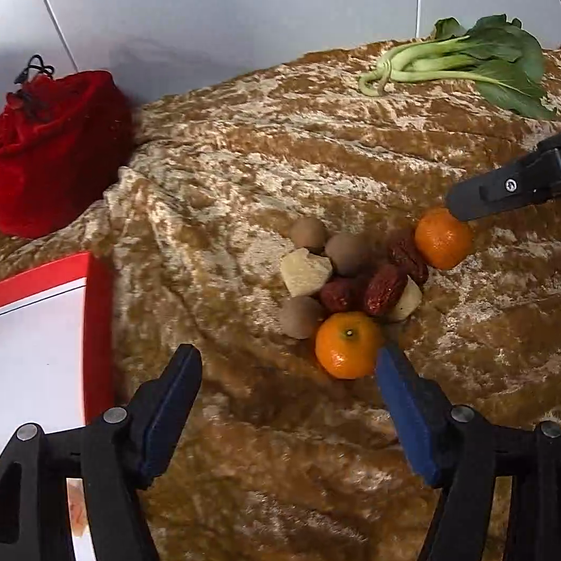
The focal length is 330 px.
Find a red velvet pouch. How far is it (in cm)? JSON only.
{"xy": [48, 157], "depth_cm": 18.6}
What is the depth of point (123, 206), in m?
0.217
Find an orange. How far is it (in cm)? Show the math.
Location: (347, 338)
Edge pixels: (348, 312), (348, 379)
Apparent size = 379 - 312 = 67 px
Actual size: about 3.2 cm
Distance from the camera = focal length * actual size / apparent size = 330 * 3.2 / 67 = 15.8 cm
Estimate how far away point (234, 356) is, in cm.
16.1
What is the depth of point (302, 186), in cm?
21.2
